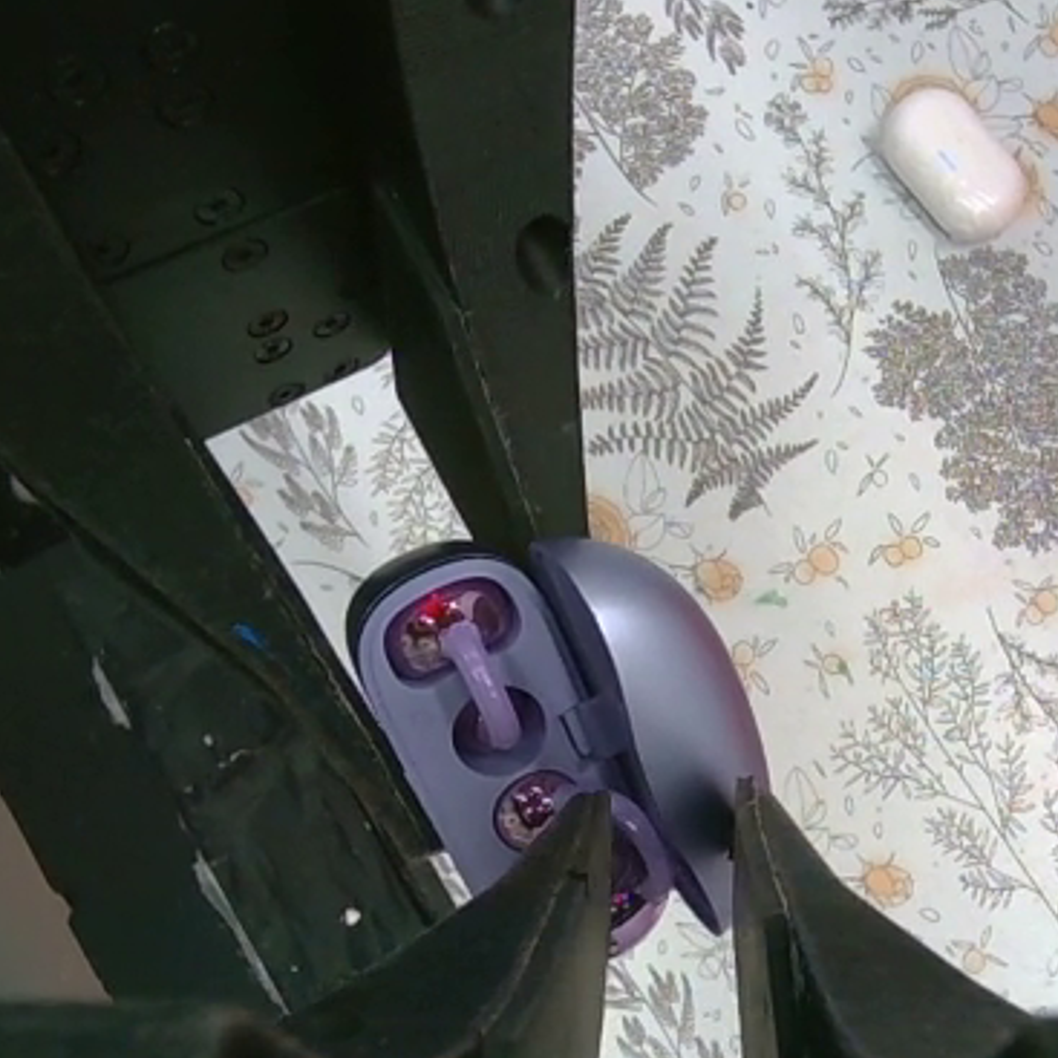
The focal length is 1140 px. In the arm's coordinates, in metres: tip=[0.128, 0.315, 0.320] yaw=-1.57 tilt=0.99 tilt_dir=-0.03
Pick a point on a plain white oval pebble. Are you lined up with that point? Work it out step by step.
Plain white oval pebble: pixel (964, 180)
Going straight down, the gripper lands at: (670, 815)
Gap right in the picture ~ 0.129 m
Gap up in the picture ~ 0.252 m
Picture right, in the arm's axes = (cos(yaw), sin(yaw)) = (cos(-1.57), sin(-1.57)) = (0.001, -1.000)
Picture up, in the arm's axes = (-sin(yaw), cos(yaw)) = (1.000, 0.001)
Move = gap right * picture right + gap up * picture up = 0.129 * (0.001, -1.000) + 0.252 * (1.000, 0.001) = (0.252, -0.129) m
New position = tip + move = (0.128, 0.315) + (0.252, -0.129) = (0.380, 0.186) m
Distance to move = sqrt(0.252**2 + (-0.129)**2) = 0.283 m
Lined up (within 0.02 m)? 0.283 >= 0.02, so no
